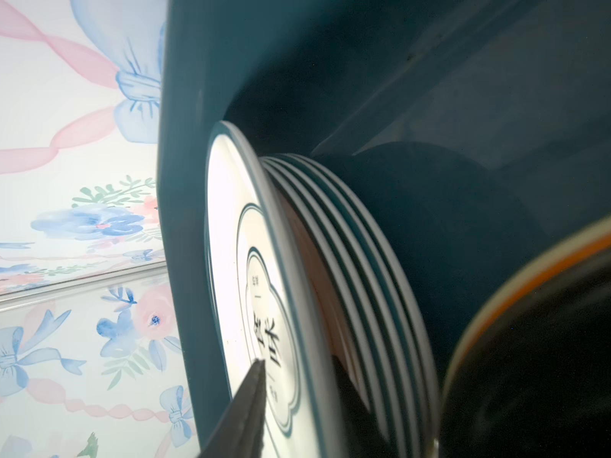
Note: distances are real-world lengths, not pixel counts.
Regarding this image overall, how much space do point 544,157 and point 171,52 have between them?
0.369ft

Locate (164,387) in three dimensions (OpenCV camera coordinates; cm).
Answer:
(-40.0, 41.9, 71.2)

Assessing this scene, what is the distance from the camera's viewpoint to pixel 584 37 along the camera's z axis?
53 mm

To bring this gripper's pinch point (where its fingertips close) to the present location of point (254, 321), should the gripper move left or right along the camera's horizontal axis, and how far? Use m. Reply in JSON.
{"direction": "left", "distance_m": 0.025}

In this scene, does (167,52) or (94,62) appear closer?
(167,52)

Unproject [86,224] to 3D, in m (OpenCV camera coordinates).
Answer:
(-0.337, -0.006, 0.384)

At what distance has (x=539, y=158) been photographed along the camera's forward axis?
62 mm

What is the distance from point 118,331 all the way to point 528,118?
902 millimetres

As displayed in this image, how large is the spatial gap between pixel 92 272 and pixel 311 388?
81.4cm

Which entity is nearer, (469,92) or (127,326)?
(469,92)

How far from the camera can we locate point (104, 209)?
35.5 centimetres

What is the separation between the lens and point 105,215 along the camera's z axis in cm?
37.2

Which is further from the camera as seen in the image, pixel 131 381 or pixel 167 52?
pixel 131 381

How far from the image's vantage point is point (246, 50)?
3.41 inches

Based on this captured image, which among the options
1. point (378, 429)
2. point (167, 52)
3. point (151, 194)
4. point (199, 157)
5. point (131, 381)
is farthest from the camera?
point (131, 381)

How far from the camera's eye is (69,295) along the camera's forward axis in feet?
2.180

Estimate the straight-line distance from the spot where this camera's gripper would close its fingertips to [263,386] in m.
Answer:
0.017

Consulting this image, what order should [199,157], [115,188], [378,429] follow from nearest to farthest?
1. [378,429]
2. [199,157]
3. [115,188]

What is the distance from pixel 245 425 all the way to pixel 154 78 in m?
0.216

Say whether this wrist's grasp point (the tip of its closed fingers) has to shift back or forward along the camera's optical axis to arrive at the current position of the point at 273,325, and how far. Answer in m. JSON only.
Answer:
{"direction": "forward", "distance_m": 0.022}

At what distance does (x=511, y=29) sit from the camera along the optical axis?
0.201 ft

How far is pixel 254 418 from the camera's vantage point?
0.222ft

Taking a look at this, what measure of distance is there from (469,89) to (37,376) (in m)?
0.940

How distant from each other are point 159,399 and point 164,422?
6.0 cm

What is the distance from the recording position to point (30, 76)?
0.160m

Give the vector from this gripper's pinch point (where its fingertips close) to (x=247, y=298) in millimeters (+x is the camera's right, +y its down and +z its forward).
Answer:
(-31, -11, 59)

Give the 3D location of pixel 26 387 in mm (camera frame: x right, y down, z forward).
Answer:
(-655, 350, 580)
